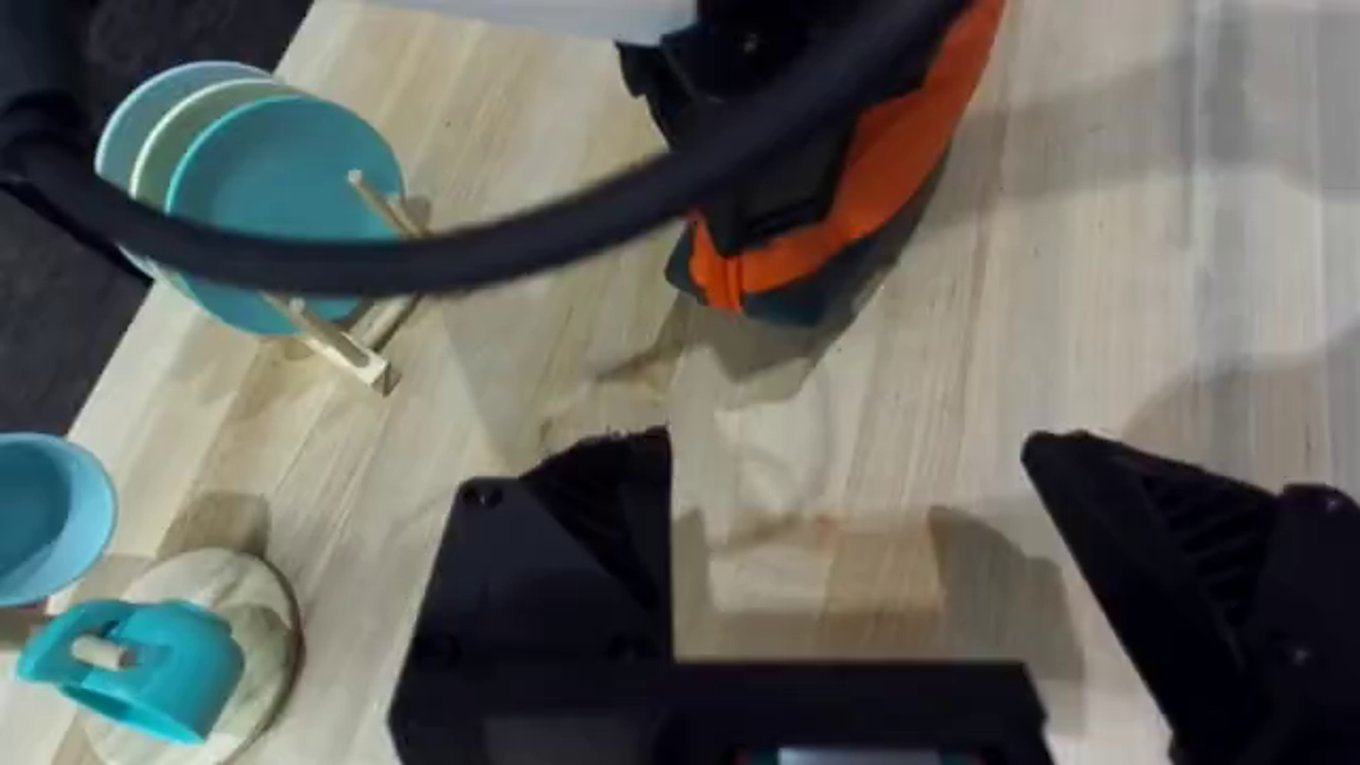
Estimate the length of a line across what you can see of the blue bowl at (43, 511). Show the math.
Physical size ≈ 5.1 cm
Opposite edges: (58, 438), (58, 589)
Size in pixels = 589 − 438 = 151 px
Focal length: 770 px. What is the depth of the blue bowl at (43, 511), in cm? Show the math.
Depth = focal length × physical size / size in pixels = 770 × 5.1 / 151 = 26.0 cm
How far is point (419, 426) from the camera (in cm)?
38.8
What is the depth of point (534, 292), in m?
0.409
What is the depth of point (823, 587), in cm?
33.1
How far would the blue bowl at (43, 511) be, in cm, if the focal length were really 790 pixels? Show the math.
Depth = focal length × physical size / size in pixels = 790 × 5.1 / 151 = 26.7 cm
